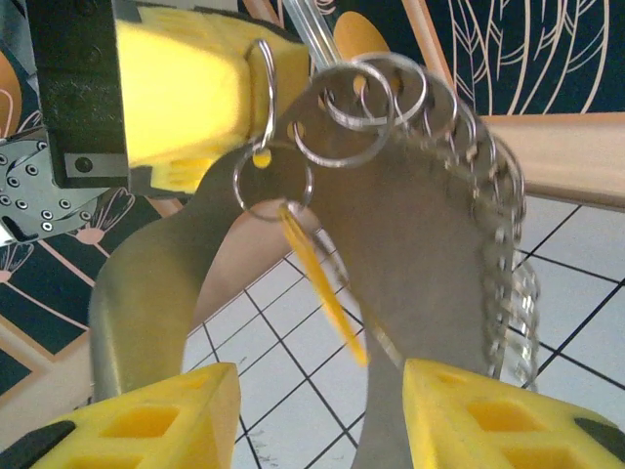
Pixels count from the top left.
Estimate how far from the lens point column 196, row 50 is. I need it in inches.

Around 3.2 in

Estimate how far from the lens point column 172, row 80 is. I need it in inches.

Around 3.4 in

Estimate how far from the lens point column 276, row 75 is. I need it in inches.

Around 3.4 in

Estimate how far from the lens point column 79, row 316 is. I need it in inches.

Around 27.7 in

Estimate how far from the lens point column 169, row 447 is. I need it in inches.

Around 2.3 in

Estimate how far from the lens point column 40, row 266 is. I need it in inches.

Around 25.8 in

